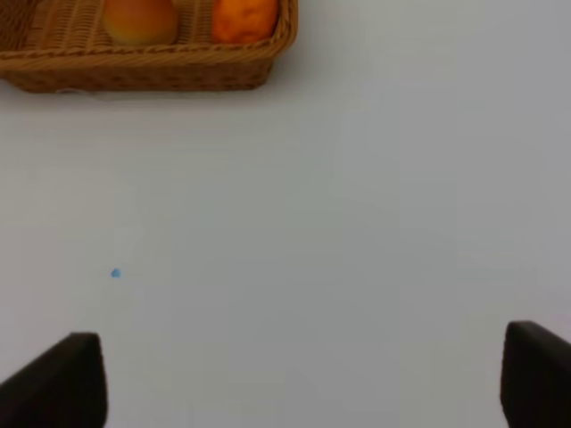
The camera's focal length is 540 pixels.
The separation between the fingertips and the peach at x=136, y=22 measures 424 mm.
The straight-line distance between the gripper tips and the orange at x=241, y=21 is 380 mm.
